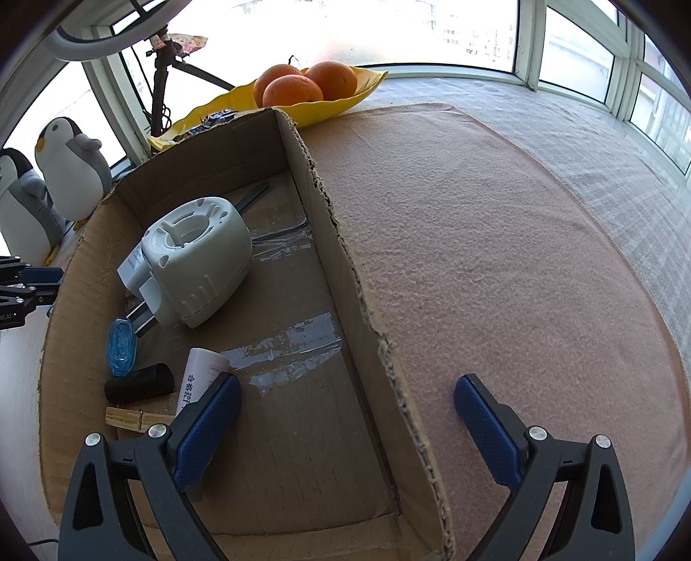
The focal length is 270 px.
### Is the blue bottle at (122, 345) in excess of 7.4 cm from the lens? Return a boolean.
true

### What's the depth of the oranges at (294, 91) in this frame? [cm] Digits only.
21.0

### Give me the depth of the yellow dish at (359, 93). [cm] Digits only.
24.9

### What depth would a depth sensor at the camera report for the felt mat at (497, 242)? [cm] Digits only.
14.8

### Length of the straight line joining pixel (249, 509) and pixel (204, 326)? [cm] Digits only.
9.9

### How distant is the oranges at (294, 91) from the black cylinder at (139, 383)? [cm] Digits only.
28.6

